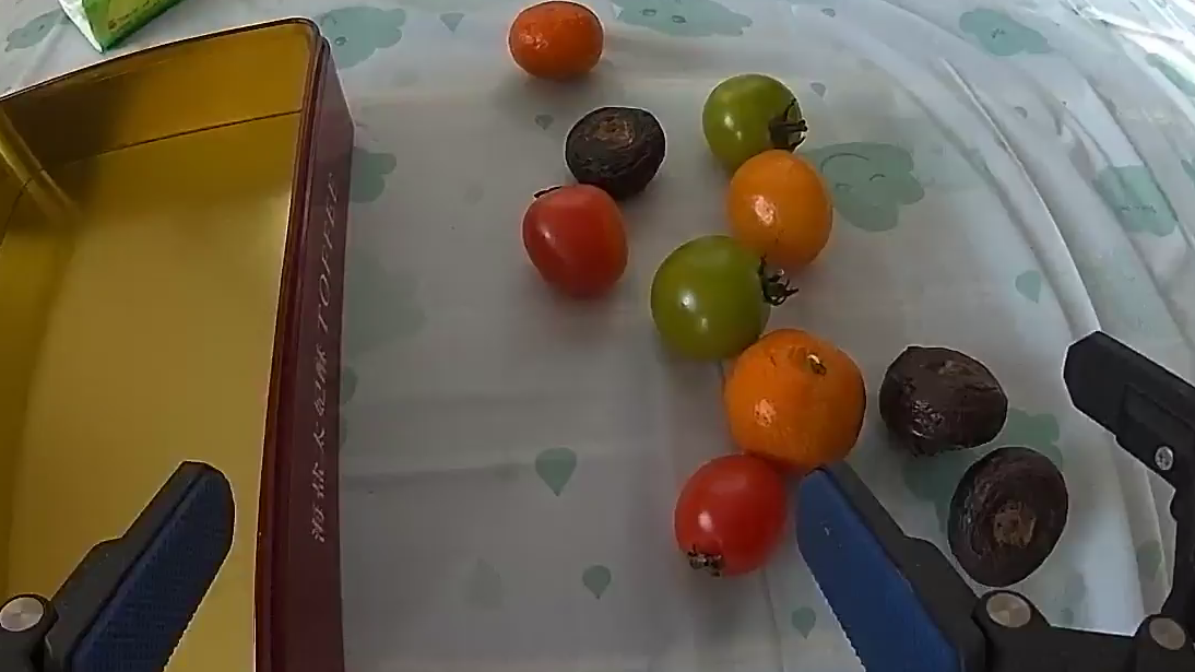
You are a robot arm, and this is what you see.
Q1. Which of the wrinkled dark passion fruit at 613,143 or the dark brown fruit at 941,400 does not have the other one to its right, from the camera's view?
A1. The dark brown fruit

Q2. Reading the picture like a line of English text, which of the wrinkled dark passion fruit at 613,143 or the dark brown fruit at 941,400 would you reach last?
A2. The dark brown fruit

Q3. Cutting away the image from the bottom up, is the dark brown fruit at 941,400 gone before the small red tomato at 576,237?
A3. Yes

